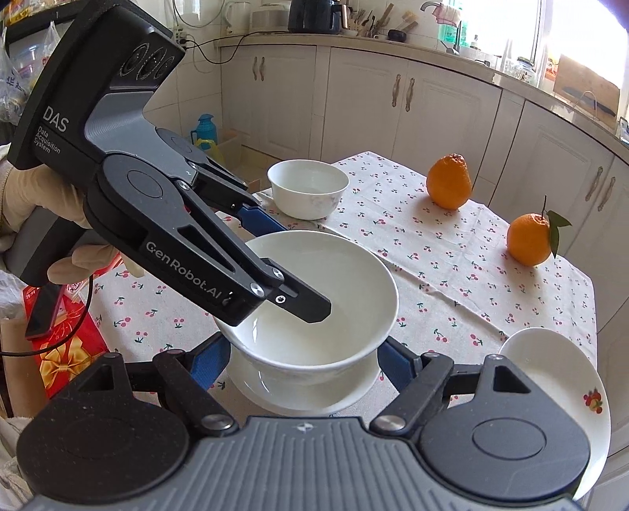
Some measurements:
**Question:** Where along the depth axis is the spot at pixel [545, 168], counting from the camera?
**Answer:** About 71.3 cm.

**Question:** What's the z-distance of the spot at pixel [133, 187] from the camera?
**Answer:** I'd say 9.1 cm.

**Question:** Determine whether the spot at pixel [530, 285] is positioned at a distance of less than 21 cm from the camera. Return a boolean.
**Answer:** false

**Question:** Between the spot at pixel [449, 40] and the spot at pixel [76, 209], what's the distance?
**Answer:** I'd say 162.9 cm.

